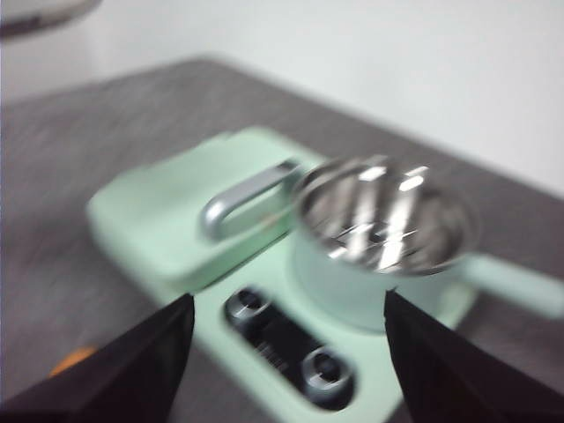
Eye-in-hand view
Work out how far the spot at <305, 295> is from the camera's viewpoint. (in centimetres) 36.9 centimetres
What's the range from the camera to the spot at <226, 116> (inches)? 30.4 inches
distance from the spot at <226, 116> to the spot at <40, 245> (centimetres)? 40.9 centimetres
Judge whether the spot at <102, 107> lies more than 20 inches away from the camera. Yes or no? Yes
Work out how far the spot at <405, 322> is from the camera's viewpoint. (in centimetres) 10.1 centimetres
